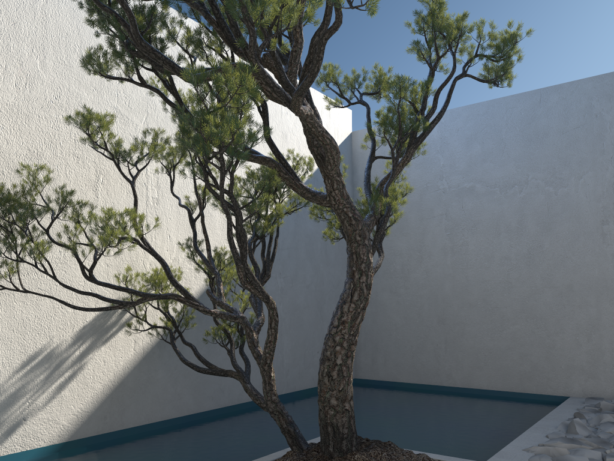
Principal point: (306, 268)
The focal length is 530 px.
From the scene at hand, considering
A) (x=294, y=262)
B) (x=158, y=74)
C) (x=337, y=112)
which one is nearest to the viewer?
(x=158, y=74)

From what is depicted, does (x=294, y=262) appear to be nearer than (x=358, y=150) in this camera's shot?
Yes

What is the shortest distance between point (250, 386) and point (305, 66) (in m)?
1.77

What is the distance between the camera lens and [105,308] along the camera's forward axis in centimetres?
264

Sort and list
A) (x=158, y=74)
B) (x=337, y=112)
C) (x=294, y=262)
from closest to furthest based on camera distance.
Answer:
(x=158, y=74)
(x=294, y=262)
(x=337, y=112)

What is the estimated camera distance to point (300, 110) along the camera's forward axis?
2078 mm

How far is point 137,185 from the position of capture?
3.61 m

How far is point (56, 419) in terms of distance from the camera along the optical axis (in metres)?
3.08

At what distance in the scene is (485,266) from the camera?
16.5 ft

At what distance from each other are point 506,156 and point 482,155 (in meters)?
0.23

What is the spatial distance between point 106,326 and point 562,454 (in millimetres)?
2752

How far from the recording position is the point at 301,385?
16.4 feet

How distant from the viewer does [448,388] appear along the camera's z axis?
519 cm

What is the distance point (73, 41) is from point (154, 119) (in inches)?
27.3

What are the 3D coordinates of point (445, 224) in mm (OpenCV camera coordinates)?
(1380, -447, 5297)

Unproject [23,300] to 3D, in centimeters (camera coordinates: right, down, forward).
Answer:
(-158, 18, 296)

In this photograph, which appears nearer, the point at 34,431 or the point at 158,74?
the point at 158,74

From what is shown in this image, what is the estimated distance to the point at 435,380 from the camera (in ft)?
17.3

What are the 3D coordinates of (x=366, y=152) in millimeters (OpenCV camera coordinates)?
(654, -1287, 5876)

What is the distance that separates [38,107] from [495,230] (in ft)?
12.8

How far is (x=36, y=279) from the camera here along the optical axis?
3.03 m

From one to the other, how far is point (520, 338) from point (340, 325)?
301 centimetres

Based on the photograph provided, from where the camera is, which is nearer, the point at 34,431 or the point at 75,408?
the point at 34,431
